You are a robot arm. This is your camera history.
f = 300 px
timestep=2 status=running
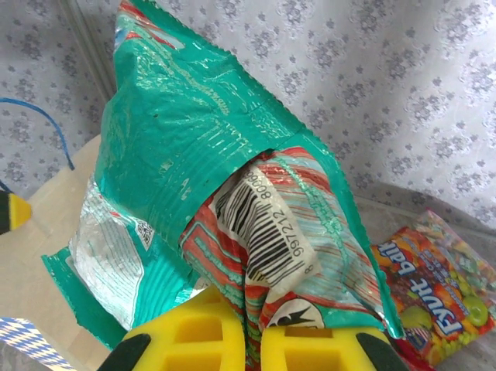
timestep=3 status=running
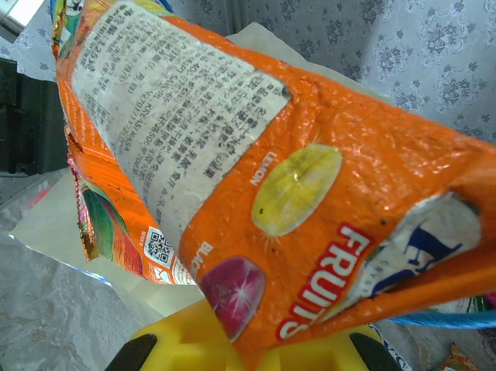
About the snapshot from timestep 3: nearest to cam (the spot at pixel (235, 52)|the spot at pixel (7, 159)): spot at pixel (235, 52)
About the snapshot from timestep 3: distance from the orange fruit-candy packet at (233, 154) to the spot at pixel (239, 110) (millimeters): 10
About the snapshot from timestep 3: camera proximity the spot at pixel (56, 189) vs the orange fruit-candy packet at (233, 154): orange fruit-candy packet at (233, 154)
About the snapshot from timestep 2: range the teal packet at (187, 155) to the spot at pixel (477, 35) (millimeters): 497
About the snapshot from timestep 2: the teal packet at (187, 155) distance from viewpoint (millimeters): 76
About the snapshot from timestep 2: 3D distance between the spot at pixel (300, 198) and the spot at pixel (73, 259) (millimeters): 117
